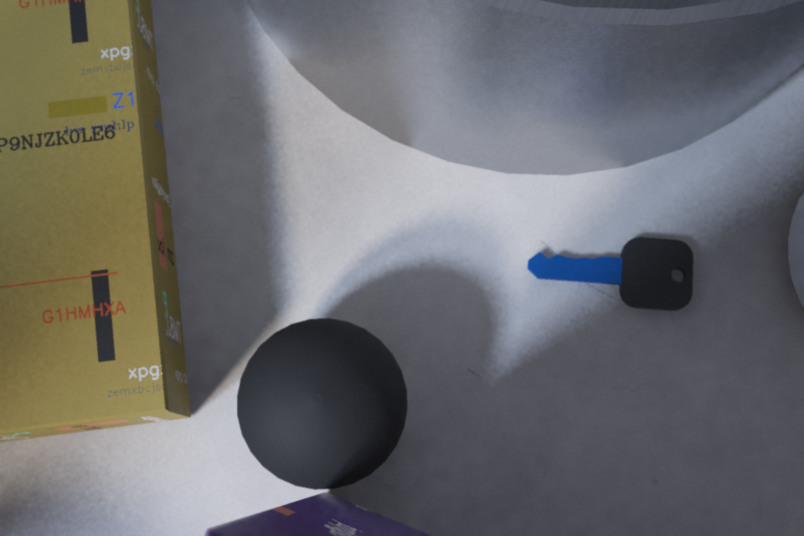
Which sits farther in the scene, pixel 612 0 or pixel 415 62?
pixel 612 0

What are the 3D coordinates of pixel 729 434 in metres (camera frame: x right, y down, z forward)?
(0.089, 0.045, 0.303)

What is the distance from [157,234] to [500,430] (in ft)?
0.343

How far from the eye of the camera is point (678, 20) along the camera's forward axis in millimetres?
202

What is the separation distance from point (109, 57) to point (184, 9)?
43 millimetres

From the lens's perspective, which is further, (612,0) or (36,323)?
(612,0)

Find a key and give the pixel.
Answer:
(631, 272)

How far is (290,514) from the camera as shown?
0.165m

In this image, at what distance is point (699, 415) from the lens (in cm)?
30.4

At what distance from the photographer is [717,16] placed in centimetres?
20.2

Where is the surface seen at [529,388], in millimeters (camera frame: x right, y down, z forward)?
(35, 33, 305)

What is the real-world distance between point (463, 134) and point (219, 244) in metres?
0.076

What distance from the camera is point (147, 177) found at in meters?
0.283

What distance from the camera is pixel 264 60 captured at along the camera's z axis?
12.62 inches

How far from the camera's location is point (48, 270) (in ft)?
0.909

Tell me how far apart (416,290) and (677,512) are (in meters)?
0.092

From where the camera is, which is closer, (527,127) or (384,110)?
(527,127)

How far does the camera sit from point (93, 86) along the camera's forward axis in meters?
0.286
